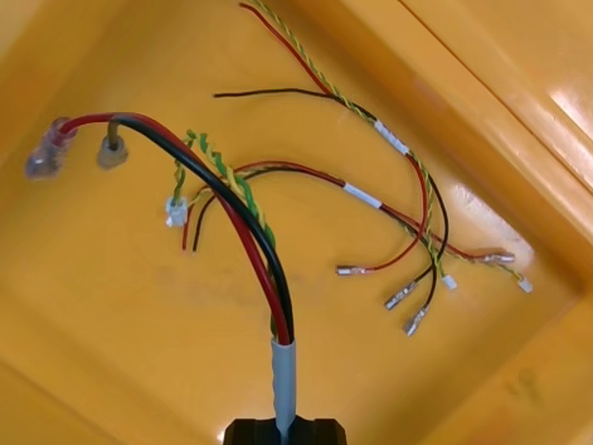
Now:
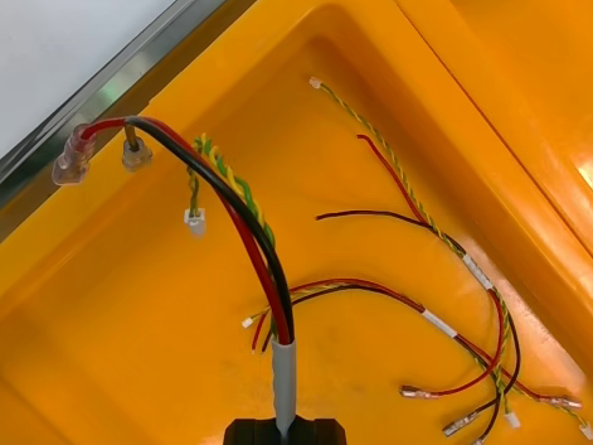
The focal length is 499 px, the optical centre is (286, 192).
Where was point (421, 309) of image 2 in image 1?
[342, 183]
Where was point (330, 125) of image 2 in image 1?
[219, 6]
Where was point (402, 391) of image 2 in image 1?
[337, 270]
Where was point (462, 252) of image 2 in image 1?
[373, 119]
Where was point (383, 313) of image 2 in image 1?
[305, 193]
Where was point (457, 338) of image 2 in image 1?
[383, 208]
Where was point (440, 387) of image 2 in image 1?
[374, 262]
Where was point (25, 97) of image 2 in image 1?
out of view
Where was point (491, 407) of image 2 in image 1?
[429, 275]
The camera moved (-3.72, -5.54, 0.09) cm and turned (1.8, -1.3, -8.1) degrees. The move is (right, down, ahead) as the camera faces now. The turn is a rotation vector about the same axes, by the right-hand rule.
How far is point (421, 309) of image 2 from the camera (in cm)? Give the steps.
Same point in image 1: (342, 183)
Lens distortion: small
With the camera's turn undone = (342, 183) rotated by (-1.8, 1.3, 8.1) degrees = (353, 207)
Disparity in y = 207 - 309 = -102 px
Pixels from centre = 207 - 192 = 15 px
Depth = (focal length * move down - pixels from centre * move ahead) / disparity = (499 * (-5.54) - 15 * 0.09) / (-102) = (-2764.46 - 1.35) / (-102) = -2765.81 / (-102) = 27.1 cm
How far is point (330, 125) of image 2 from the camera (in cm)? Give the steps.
Same point in image 1: (219, 6)
Lens distortion: small
With the camera's turn undone = (219, 6) rotated by (-1.8, 1.3, 8.1) degrees = (257, 17)
Disparity in y = 17 - 125 = -108 px
Pixels from centre = 17 - 192 = -175 px
Depth = (focal length * move down - pixels from centre * move ahead) / disparity = (499 * (-5.54) - (-175) * 0.09) / (-108) = (-2764.46 - (-15.75)) / (-108) = -2748.71 / (-108) = 25.5 cm
